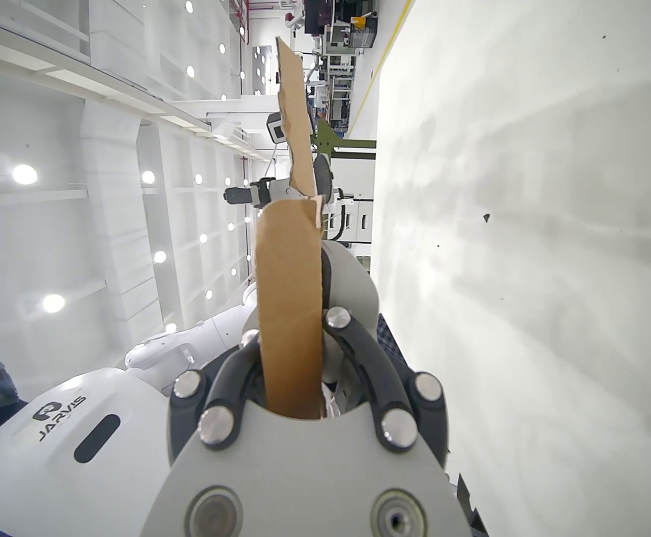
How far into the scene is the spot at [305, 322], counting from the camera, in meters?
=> 0.08 m.
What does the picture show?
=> A robot gripper holds a strip of brown cardboard beside a white surface, with another gripper and a brightly lit industrial space beyond.
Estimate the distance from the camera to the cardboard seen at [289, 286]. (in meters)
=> Roughly 0.08 m from the viewpoint.
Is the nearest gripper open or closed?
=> It is partly closed, with a brown strip between its fingers.
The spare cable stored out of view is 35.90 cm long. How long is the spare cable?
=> The spare cable is 35.90 cm long.
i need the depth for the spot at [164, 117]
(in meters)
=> That's 4.03 m.
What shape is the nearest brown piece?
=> It is a long, roughly rectangular strip.
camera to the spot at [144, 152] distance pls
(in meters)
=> That's 4.24 m.
